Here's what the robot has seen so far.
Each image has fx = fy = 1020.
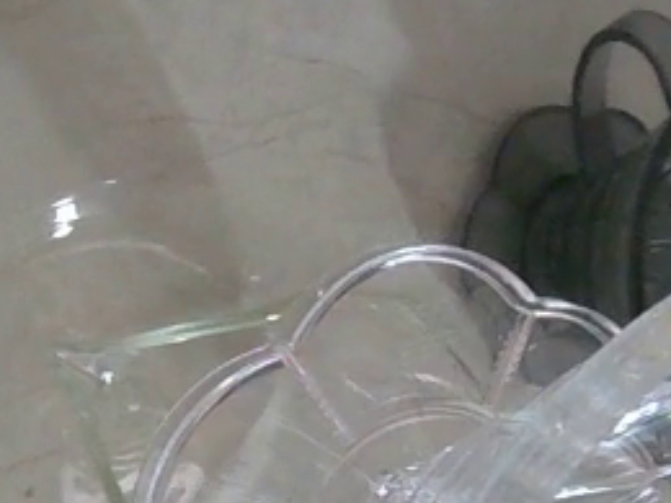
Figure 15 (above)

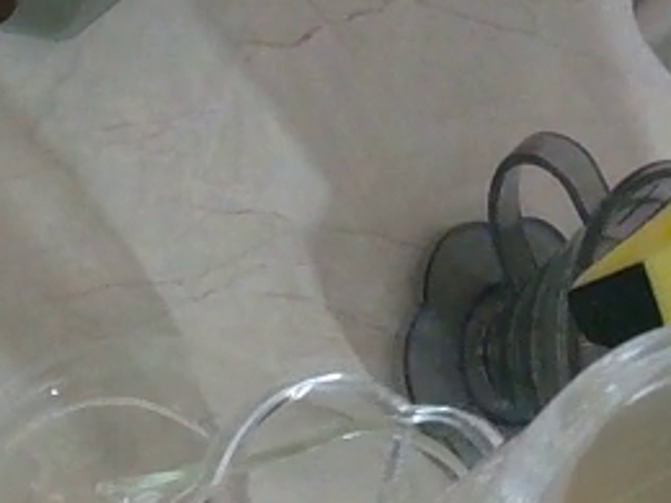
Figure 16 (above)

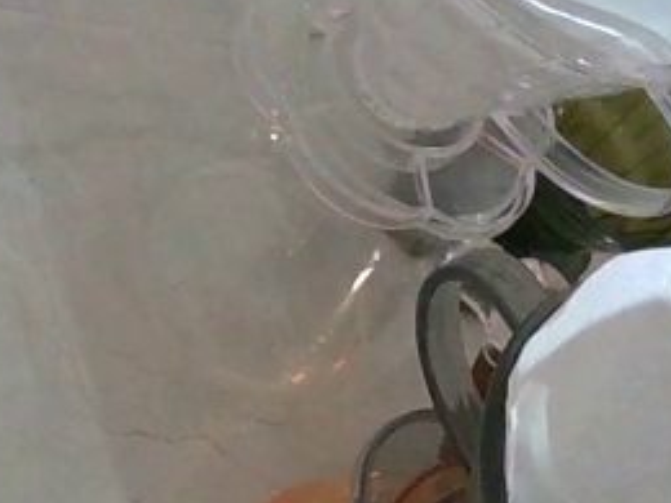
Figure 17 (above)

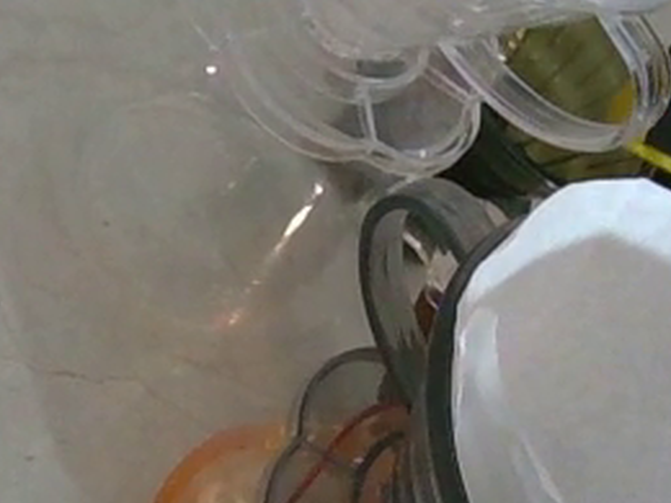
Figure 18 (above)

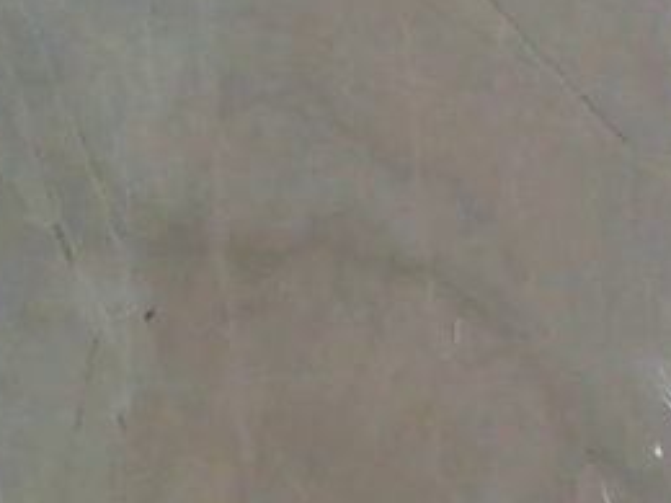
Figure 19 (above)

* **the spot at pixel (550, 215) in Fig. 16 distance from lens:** 37.9 cm
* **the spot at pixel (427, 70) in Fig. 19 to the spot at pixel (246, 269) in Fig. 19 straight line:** 4.5 cm
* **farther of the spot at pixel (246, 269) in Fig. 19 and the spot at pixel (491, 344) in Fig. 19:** The spot at pixel (491, 344) in Fig. 19
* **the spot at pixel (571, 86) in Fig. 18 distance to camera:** 39.4 cm
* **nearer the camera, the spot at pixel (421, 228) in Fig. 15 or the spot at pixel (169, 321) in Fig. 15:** The spot at pixel (169, 321) in Fig. 15
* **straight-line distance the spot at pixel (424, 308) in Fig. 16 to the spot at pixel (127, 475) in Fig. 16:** 11.0 cm
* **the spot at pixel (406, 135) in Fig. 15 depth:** 31.2 cm
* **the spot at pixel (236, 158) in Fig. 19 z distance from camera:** 13.7 cm
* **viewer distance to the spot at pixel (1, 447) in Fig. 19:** 11.7 cm
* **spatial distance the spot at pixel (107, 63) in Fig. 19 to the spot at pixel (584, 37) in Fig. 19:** 9.5 cm
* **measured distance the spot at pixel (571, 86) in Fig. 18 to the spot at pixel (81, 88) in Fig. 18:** 18.1 cm
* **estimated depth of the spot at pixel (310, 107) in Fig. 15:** 29.5 cm
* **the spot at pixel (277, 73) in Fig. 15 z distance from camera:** 28.9 cm
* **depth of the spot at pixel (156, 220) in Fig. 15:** 27.2 cm
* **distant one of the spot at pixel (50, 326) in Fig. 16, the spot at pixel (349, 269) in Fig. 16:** The spot at pixel (349, 269) in Fig. 16
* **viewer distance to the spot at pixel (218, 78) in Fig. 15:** 28.0 cm
